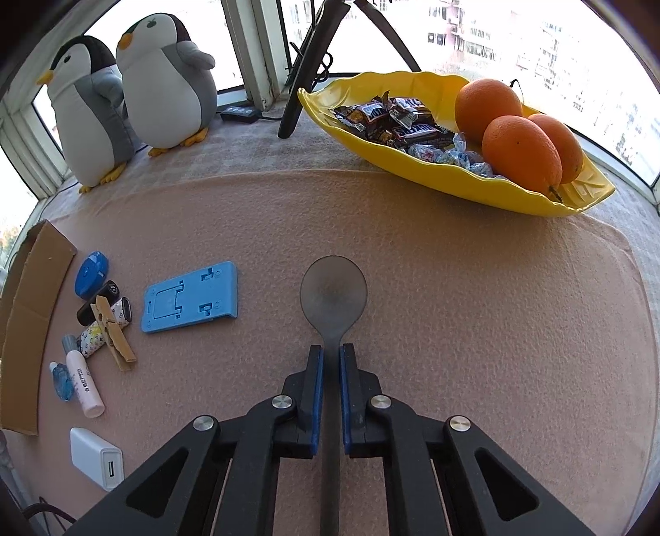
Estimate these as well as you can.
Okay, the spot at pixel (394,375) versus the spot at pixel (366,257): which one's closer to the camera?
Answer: The spot at pixel (394,375).
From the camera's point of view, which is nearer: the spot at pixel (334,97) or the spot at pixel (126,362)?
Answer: The spot at pixel (126,362).
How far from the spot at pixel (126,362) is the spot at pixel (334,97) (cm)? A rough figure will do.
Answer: About 27 centimeters.
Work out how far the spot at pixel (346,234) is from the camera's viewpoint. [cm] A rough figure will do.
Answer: About 16 centimeters.
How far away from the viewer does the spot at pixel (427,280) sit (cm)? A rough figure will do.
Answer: About 14 centimeters.
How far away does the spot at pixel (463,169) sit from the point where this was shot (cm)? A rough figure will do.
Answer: About 11 centimeters.
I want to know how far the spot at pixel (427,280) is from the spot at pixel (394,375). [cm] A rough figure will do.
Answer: About 6 centimeters.
